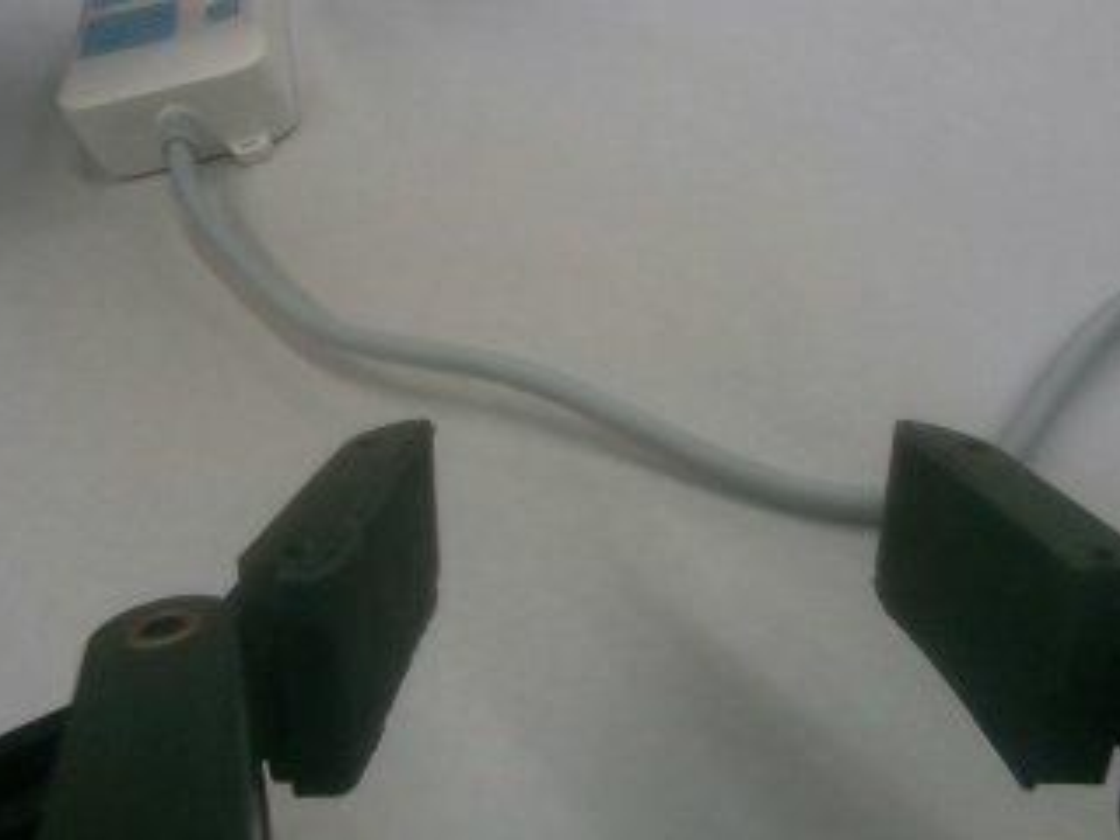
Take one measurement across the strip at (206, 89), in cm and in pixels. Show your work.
Real size ~ 7.5 cm
Opposite edges: (61, 89), (295, 89)
Apparent size = 295 - 61 = 234 px
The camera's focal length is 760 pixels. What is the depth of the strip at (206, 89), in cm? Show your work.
Depth = focal length * real size / apparent size = 760 * 7.5 / 234 = 24.4 cm
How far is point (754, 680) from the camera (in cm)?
14.7
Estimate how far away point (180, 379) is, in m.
0.206
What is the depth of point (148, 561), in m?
0.174
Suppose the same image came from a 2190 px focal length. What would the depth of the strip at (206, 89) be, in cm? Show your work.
Depth = focal length * real size / apparent size = 2190 * 7.5 / 234 = 70.2 cm
